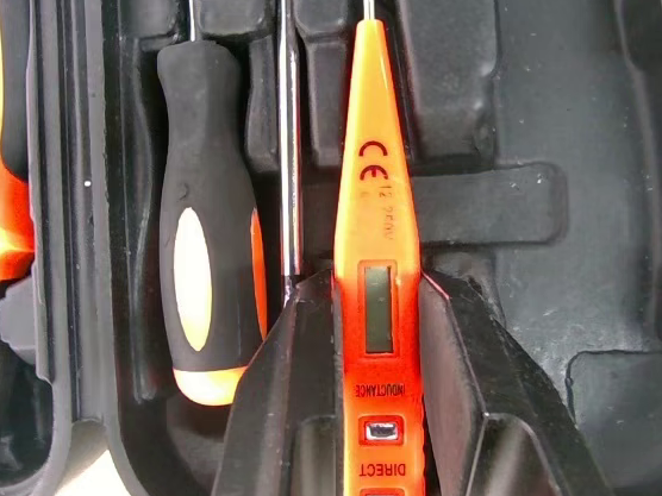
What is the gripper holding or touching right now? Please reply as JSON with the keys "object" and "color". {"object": "voltage tester pen", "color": "orange"}
Please report the distance between the lens and the point at (142, 48). 11.2 centimeters
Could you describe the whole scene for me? The view looks down into a black molded plastic tool case. An orange voltage tester with a small display sits between the dark gripper fingers, and a black and orange handled tool lies to its left beside a shiny metal shaft. The right side of the case looks mostly empty, and part of another orange and black item shows at the left edge.
Can you tell how far the slim all-orange screwdriver seen at (368, 271) is from the camera? 9.1 centimeters
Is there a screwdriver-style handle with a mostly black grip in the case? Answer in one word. Yes
distance the point at (142, 48) and the slim all-orange screwdriver seen at (368, 271) 7.7 centimeters
